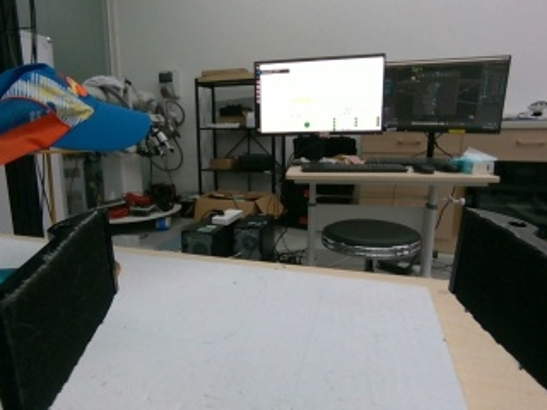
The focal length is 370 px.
1. What's the distance from my viewpoint to the cap at (26, 115) (m)?
Looks like 0.37 m.
2. For this image, determine the depth of the spot at (194, 36). Answer in m.
Looks like 3.30 m.
3. What distance separates the spot at (228, 178) from the camera (m)?
Roughly 3.52 m.
4. Which of the spot at (120, 156) and the spot at (373, 369) is the camera farther from?
The spot at (120, 156) is the farther one.
5. What's the camera depth reading for the spot at (544, 64) (m)?
Looks like 2.62 m.
